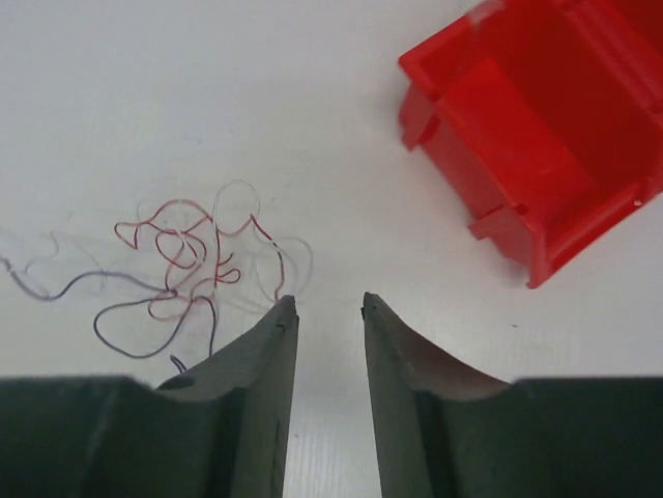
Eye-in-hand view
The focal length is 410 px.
Estimate, in the real 3D scene, the distance from point x=186, y=39 to point x=339, y=97.
A) 6 inches
B) 12 inches
C) 53 inches
D) 25 inches

A)

What is the true 3D distance from point x=610, y=173 to point x=266, y=117?
A) 5 inches
B) 1 inch
C) 2 inches
D) 11 inches

D)

Distance of point x=373, y=100 from the lens?
A) 13 inches
B) 7 inches

A)

Estimate, in the real 3D scene, the distance from point x=300, y=397 to point x=373, y=100.
A) 6 inches
B) 4 inches
C) 10 inches

C)

Camera-to-point x=186, y=39 range?
A) 20 inches
B) 13 inches

B)

